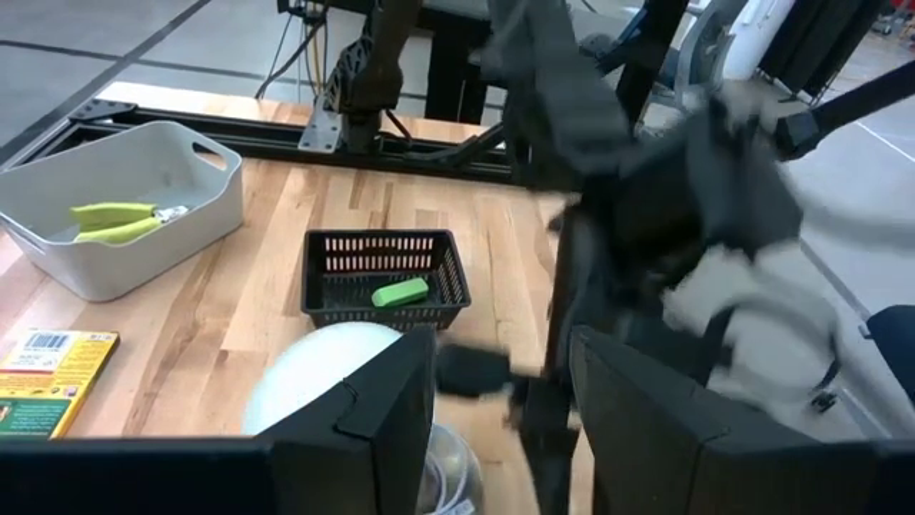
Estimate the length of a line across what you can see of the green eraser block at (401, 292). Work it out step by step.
Real span ≈ 6.0 cm
Endpoints: (372, 300), (427, 286)
Apparent span = √((427 - 372)² + (300 - 286)²) = 57 px
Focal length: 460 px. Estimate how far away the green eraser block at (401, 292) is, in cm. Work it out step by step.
Distance = focal length · real span / apparent span = 460 · 6.0 / 57 = 48.4 cm
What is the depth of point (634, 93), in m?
0.611
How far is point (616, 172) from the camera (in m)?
0.254
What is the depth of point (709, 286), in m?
1.841
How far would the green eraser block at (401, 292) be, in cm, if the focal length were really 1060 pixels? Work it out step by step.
Distance = focal length · real span / apparent span = 1060 · 6.0 / 57 = 111.6 cm
